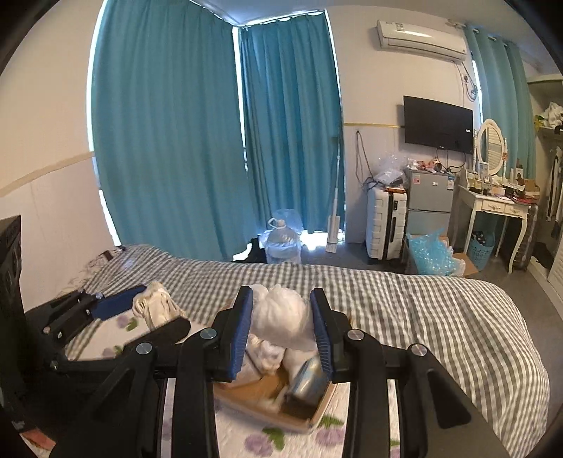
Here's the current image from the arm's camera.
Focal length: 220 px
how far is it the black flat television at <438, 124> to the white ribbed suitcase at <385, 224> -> Around 1.05 m
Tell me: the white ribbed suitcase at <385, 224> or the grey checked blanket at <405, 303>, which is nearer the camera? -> The grey checked blanket
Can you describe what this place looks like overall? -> It looks like a bedroom with a bed in the foreground, covered in grey checked and floral fabric, with an open box of items on it. Tall teal curtains hang at the back, and a television and an air conditioner are mounted on the wall. A suitcase, a small fridge and a white dressing table with an oval mirror stand along the far side.
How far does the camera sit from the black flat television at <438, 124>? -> Around 1.30 m
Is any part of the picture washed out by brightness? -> Yes, the pale bundle between the gripper's fingers and the bedding near it look overexposed.
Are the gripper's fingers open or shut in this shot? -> The fingers are apart, with a pale, crumpled bundle visible between their tips.
